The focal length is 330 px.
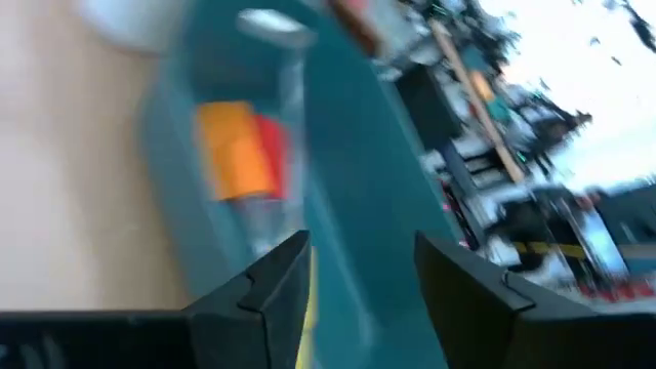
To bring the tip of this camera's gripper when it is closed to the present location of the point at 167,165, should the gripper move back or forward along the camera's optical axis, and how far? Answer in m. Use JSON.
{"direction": "forward", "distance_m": 0.018}

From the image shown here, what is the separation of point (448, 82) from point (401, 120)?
2.394 meters

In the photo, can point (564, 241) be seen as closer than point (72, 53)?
No

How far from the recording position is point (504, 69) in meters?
2.507

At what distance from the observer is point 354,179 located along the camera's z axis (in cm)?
23.2

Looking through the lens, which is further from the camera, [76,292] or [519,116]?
[519,116]

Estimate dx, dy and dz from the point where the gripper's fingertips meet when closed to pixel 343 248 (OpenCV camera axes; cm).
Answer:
(-0.1, 2.5, 12.9)

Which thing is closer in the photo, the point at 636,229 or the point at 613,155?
the point at 636,229

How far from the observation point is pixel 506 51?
8.415 feet

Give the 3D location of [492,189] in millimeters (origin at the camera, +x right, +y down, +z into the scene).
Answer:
(1121, 10, 2291)

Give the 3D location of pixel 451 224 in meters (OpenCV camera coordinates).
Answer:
(0.076, 0.023, 0.207)

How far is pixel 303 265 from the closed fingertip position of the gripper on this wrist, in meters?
0.027

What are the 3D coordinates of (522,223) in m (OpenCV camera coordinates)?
(1.348, 0.254, 2.322)

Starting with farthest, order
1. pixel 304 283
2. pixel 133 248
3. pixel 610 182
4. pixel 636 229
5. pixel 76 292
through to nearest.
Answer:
pixel 610 182 → pixel 636 229 → pixel 133 248 → pixel 76 292 → pixel 304 283

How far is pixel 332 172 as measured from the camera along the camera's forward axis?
239 millimetres

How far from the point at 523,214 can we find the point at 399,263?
8.120 feet

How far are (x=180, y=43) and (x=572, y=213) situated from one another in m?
2.639

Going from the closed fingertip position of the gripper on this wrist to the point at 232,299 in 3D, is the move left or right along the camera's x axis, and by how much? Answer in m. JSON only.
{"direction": "left", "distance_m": 0.029}

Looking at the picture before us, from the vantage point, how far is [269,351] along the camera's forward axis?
62 mm

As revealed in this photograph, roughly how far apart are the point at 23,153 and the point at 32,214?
0.93 inches

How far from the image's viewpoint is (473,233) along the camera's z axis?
210.1cm

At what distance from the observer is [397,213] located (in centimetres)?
22.1

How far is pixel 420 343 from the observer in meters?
0.206

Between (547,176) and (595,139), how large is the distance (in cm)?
42.0

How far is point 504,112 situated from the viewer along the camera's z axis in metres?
2.215

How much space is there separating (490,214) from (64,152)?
102.86 inches

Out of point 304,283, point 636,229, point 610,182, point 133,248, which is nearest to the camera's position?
point 304,283
